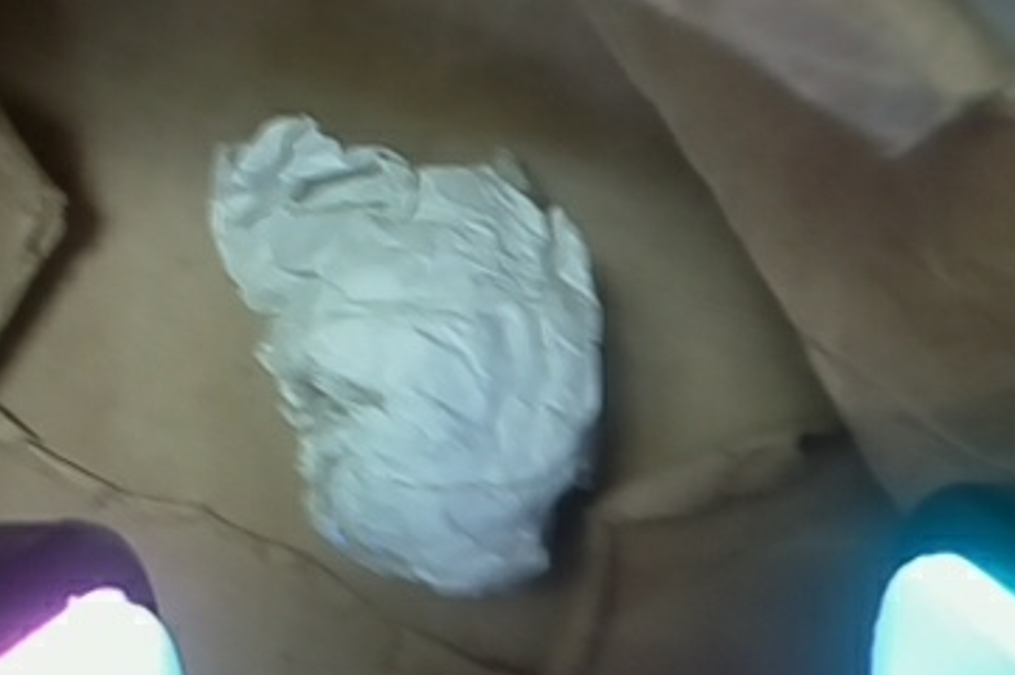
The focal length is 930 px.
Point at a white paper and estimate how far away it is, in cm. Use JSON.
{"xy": [420, 358], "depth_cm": 10.0}
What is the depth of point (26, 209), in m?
0.149
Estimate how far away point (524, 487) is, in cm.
9.9
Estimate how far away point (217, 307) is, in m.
0.148
